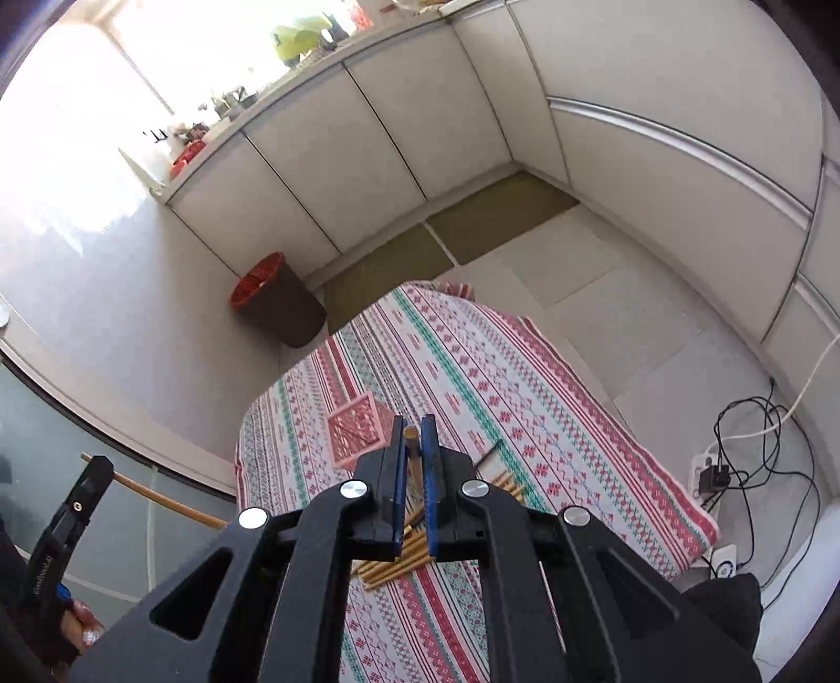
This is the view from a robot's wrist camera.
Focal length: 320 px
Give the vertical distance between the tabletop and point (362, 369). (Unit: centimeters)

It's 0.0 centimeters up.

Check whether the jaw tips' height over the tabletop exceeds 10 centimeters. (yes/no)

Yes.

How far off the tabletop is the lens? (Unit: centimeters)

It's 38.6 centimeters up.

